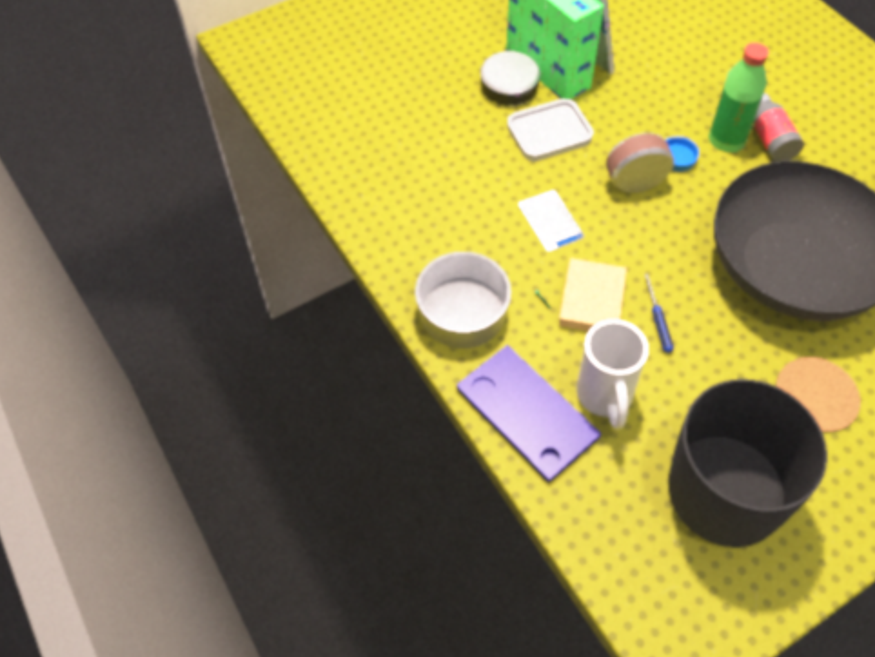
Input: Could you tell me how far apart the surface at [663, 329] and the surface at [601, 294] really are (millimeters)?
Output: 84 mm.
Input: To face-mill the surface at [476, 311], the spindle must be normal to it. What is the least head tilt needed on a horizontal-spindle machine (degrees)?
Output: 90°.
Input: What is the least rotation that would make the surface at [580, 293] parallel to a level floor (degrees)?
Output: 0°.
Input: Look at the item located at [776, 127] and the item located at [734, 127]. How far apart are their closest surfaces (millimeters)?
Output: 9 mm.
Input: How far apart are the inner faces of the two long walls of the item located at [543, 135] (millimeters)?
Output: 75 mm.
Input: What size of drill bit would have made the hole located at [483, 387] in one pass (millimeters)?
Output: 28 mm.
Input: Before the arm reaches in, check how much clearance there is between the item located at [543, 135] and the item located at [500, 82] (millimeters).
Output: 19 mm.
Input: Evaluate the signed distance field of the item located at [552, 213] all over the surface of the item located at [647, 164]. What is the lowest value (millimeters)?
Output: 69 mm.
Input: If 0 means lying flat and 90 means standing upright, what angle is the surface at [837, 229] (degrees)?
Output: 30°.
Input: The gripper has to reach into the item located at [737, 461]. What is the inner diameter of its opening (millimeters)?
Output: 134 mm.
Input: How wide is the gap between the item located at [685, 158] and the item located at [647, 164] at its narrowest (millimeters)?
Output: 13 mm.
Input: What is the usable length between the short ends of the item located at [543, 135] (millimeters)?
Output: 96 mm.
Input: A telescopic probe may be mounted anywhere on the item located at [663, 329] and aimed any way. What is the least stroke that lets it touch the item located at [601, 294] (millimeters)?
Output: 25 mm.
